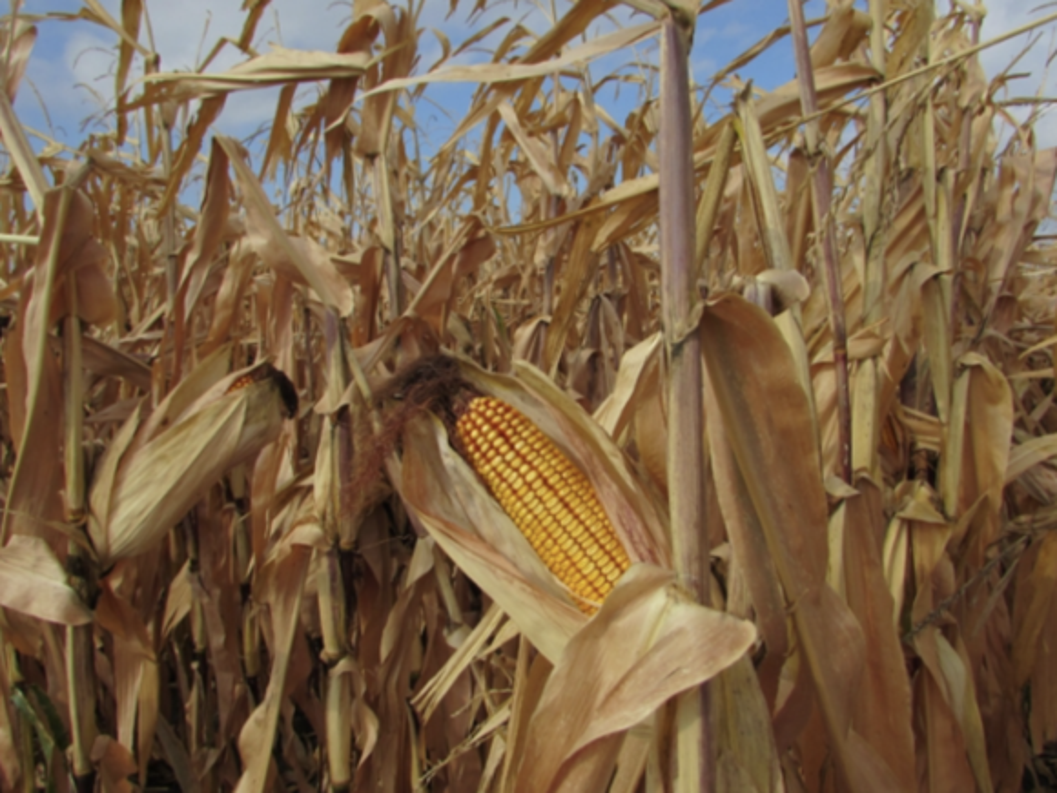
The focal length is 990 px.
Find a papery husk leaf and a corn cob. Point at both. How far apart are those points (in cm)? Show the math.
Papery husk leaf: pixel (483, 538), depth ≈ 68.8 cm
Corn cob: pixel (543, 498), depth ≈ 66.4 cm
Offset in the image plane ≈ 5.1 cm
Depth offset = 68.8 - 66.4 = 2.4 cm
Straight-line distance = √(offset in the image plane² + depth offset²) = √(5.1² + 2.4²) = 5.6 cm
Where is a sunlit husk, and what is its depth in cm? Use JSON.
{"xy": [179, 463], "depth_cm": 75.4}
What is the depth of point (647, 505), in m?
0.618
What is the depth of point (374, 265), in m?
0.843
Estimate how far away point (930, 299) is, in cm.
72.8
